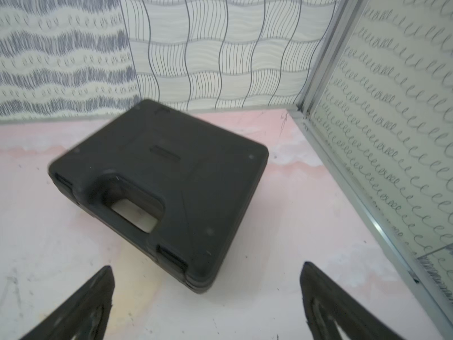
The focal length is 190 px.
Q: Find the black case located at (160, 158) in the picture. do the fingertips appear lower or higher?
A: Lower.
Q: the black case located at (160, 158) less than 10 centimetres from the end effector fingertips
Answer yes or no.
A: No.
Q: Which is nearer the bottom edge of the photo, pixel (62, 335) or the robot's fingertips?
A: Pixel (62, 335).
